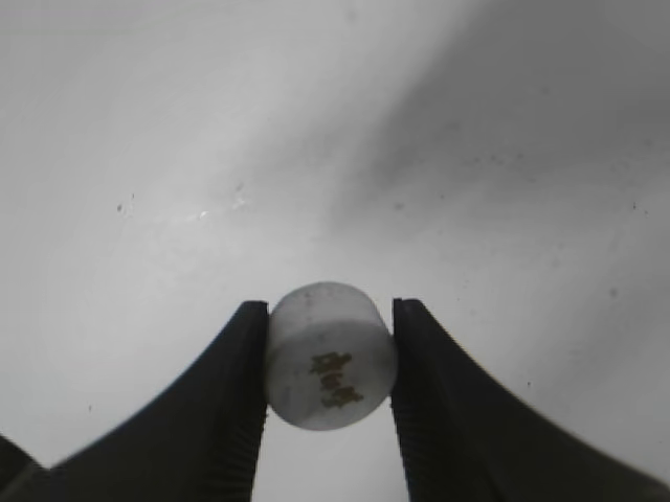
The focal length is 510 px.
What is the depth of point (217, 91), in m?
0.154
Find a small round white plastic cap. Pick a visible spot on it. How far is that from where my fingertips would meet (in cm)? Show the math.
Where the fingertips would meet: pixel (332, 339), depth ≈ 12.1 cm
Small round white plastic cap: pixel (331, 358), depth ≈ 10.5 cm
Ahead = object depth - fingertip depth = 10.5 - 12.1 = -1.6 cm
Right of the fingertips ≈ 0.0 cm
Down from the fingertips ≈ 0.0 cm
Straight-line distance = √(ahead² + right² + down²) = √((-1.6)² + 0.0² + 0.0²) = 1.6 cm
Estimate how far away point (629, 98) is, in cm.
14.0
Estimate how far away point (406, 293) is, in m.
0.172
